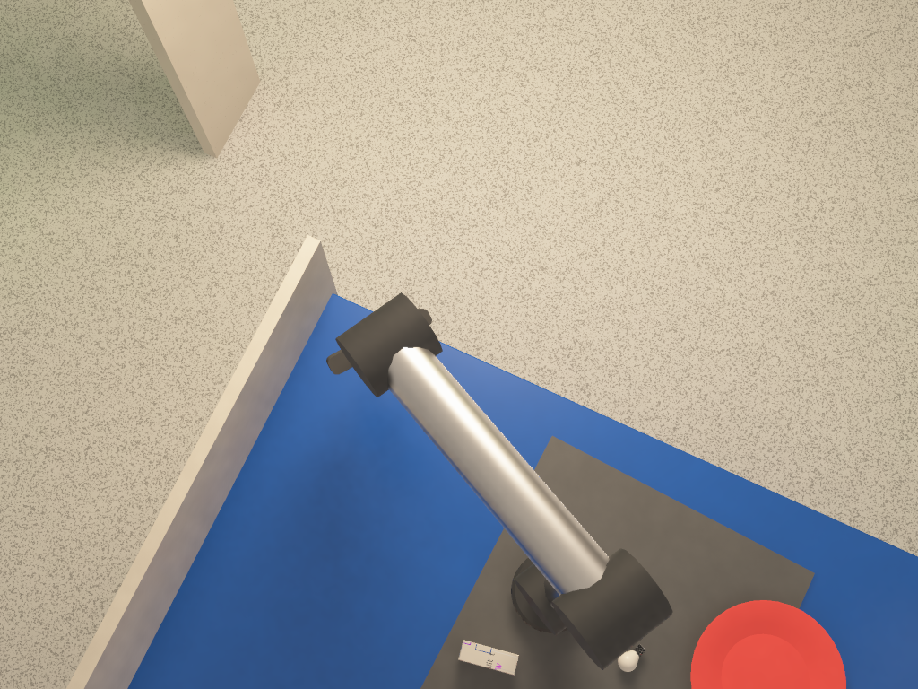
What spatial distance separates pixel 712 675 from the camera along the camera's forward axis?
1591 millimetres

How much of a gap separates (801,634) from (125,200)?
1684 mm

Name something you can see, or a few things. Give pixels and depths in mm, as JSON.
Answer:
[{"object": "box", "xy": [489, 657], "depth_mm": 1530}]

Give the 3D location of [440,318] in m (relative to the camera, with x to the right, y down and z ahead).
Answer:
(-0.040, -0.057, 2.414)

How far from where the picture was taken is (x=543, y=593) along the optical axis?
54.74 inches

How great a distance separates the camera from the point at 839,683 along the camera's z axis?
5.188 ft

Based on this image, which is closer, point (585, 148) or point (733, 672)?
point (733, 672)

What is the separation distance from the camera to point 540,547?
120.8cm

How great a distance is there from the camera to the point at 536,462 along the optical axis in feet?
5.52

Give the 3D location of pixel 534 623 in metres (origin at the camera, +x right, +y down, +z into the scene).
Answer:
(0.108, 0.395, 1.583)

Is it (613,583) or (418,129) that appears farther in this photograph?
(418,129)

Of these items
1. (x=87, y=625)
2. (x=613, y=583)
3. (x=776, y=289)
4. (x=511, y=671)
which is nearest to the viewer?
(x=613, y=583)

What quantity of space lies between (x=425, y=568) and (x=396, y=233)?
1009 millimetres

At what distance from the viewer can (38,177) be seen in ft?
8.18

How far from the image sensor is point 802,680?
5.233 feet

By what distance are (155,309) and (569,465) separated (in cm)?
113.4

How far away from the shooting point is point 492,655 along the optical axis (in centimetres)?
153.1

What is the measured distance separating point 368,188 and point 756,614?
1.31m
